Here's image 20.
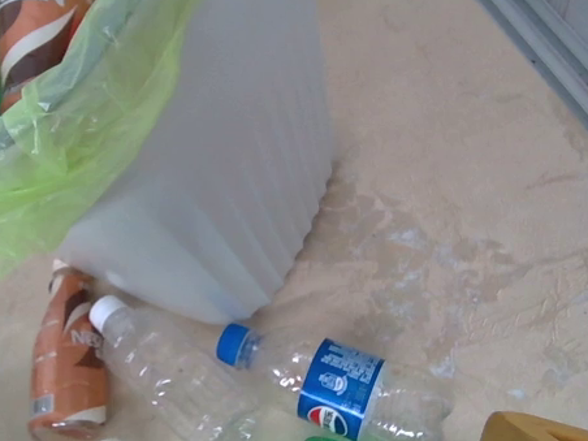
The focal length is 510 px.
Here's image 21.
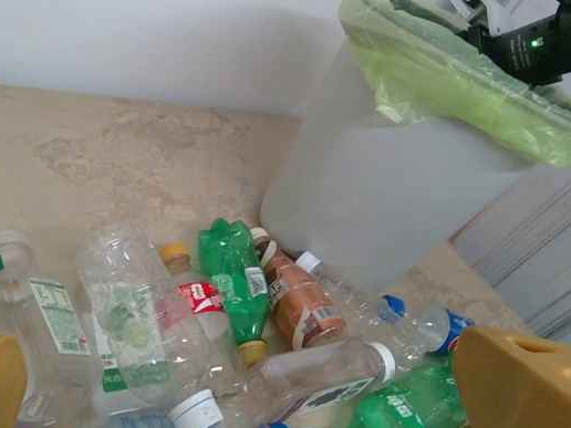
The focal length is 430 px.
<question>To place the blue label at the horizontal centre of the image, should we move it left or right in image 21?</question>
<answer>left</answer>
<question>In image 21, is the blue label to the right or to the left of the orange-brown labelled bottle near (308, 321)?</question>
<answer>right</answer>
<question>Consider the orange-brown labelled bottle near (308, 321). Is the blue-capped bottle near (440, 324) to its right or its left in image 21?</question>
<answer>right</answer>
